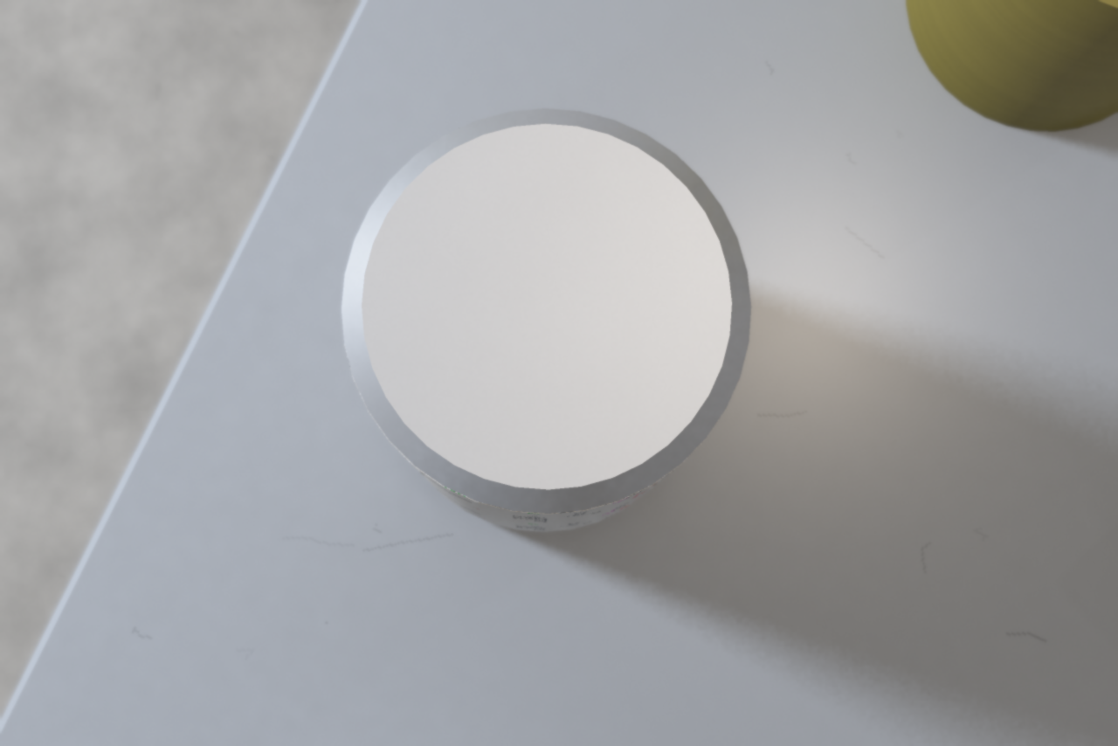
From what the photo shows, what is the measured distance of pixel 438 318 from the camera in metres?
0.31

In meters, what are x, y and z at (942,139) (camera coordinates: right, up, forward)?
(0.095, 0.058, 0.426)

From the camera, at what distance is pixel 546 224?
309 millimetres

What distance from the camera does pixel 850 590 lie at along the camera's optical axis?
16.20 inches

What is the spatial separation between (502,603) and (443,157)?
0.14 m

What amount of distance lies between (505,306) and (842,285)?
13.8 cm

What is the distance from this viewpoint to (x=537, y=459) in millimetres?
304

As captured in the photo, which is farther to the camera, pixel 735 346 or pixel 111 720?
pixel 111 720

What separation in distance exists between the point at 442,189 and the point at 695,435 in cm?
6.3

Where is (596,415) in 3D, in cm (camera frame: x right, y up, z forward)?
(0.7, -0.7, 30.5)

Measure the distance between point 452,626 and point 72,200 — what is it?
3.235 feet

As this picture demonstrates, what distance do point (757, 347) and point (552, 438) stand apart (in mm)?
125

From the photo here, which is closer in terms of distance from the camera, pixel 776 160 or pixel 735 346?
pixel 735 346

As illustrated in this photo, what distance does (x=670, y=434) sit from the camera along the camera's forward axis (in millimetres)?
305

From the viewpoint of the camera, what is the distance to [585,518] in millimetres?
353

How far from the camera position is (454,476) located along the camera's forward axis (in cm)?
30.5

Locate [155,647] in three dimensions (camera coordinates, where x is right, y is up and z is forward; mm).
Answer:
(-95, -65, 407)

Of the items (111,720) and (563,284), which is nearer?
(563,284)

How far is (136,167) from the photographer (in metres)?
1.32

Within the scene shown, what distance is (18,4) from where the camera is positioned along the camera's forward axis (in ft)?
4.37

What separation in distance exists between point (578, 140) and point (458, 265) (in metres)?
0.03
